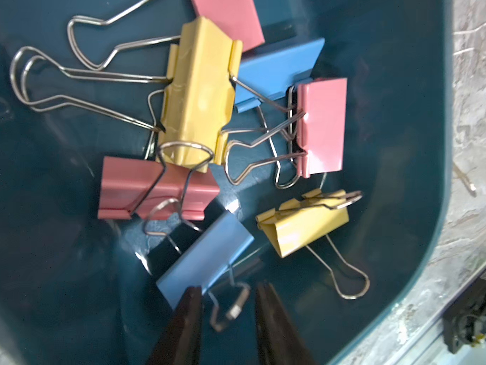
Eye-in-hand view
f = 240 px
If you rotated the image a half turn, which side of the yellow clip at (205, 58) would the pink binder clip at (318, 117) be on, right or left?
left
Would the yellow clip at (205, 58) need a longer hook than the pink binder clip at (318, 117) to pull it in to the camera?
no
Excluding the object nearer the left edge of the view, which one remains, the pink binder clip at (318, 117) or the yellow clip at (205, 58)?
the pink binder clip
